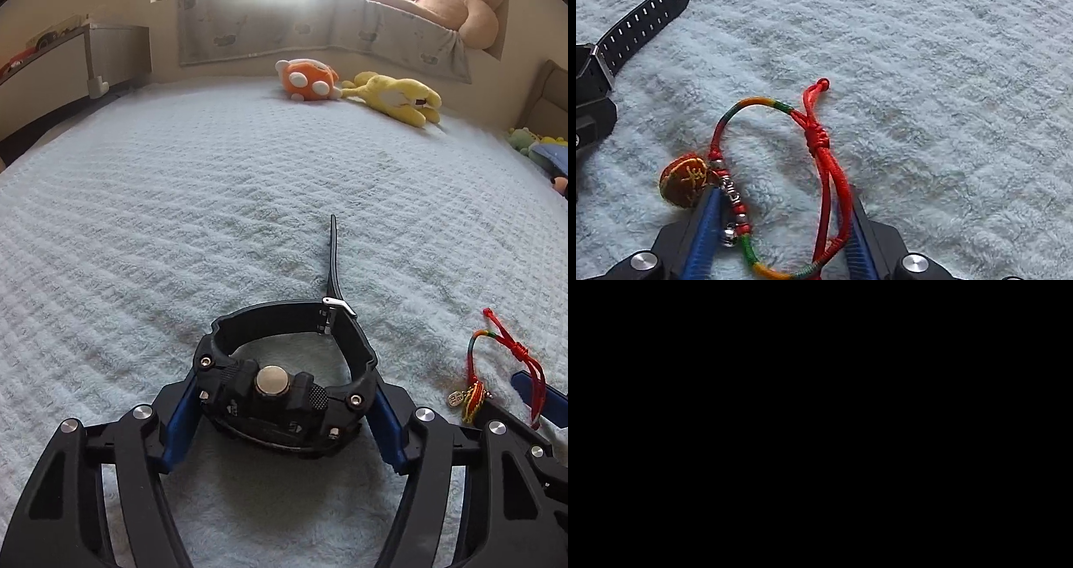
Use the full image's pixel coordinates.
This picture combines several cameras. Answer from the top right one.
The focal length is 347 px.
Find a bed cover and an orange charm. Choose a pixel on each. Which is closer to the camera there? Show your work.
Bed cover: pixel (945, 15), depth: about 17.9 cm
Orange charm: pixel (684, 181), depth: about 11.5 cm
Compare the depths: 11.5 < 17.9
Closer to the camera: orange charm
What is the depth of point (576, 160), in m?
0.138
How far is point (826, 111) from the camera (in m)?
0.141
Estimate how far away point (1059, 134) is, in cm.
12.2
